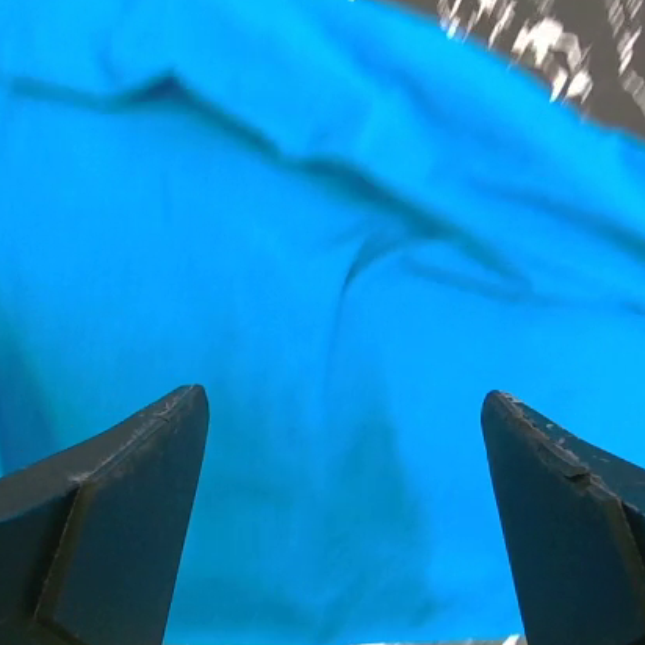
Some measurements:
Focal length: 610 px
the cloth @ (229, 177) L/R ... left
